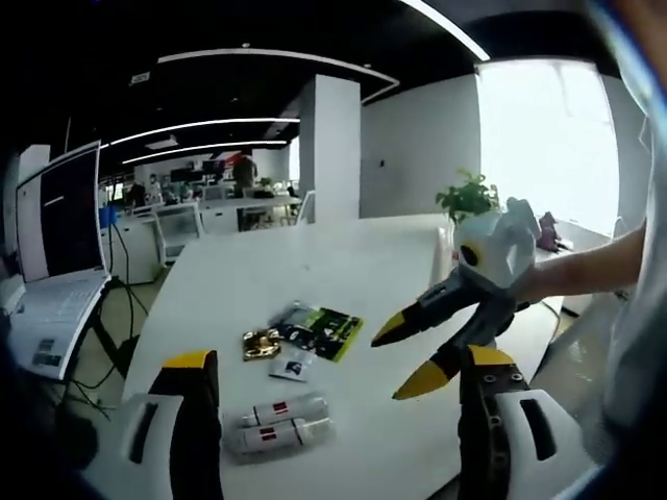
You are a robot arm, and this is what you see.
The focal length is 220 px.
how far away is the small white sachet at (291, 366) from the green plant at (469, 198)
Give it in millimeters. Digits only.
1062
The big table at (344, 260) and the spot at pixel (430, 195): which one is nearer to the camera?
big table at (344, 260)
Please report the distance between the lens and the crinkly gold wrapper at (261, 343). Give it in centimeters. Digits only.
32.9
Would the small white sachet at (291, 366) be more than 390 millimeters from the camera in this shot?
Nope
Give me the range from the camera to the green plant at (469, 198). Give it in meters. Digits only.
0.942
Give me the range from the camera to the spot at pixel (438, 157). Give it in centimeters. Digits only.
256.8
